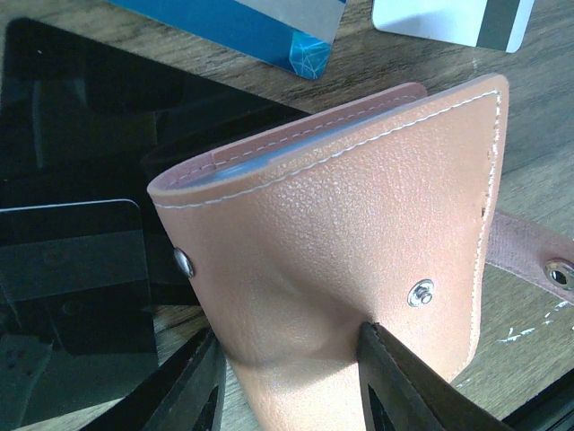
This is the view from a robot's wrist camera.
on the wrist cam picture how far up or down is the blue card at pixel (261, 22) from where the fingers aim
[A] up: 78 mm [B] down: 78 mm
Answer: [A]
How far in front of the end effector tip, along its axis, is the blue card at pixel (261, 22)?
Answer: 9 mm
Is the pouch at pixel (359, 233) within a radius of 20 mm around the gripper fingertips?
[A] No [B] Yes
Answer: [A]
displacement to the black card at pixel (72, 261), fingertip origin, gripper axes
[A] right: 46 mm; up: 33 mm; back: 9 mm [B] left: 46 mm; up: 33 mm; back: 9 mm [C] left: 46 mm; down: 33 mm; back: 9 mm [D] right: 46 mm; down: 33 mm; back: 9 mm
Answer: [B]
